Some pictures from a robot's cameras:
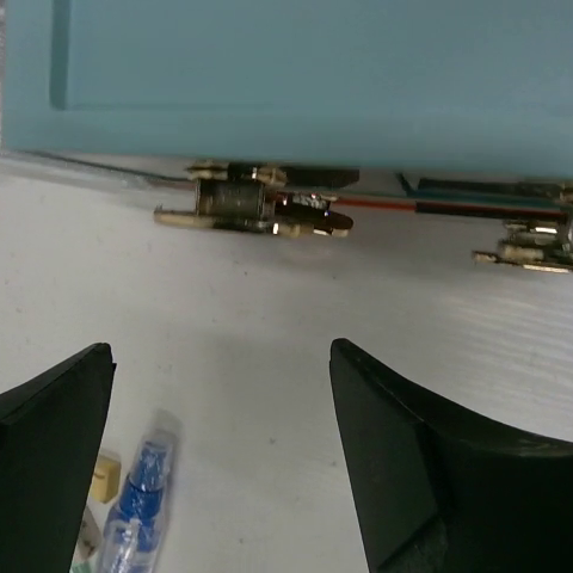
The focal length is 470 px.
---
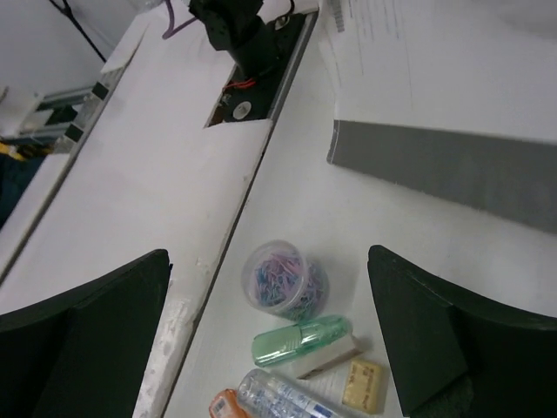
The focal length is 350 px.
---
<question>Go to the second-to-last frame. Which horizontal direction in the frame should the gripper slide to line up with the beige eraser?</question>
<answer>Left</answer>
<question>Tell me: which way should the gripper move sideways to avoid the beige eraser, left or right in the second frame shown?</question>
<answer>Left</answer>
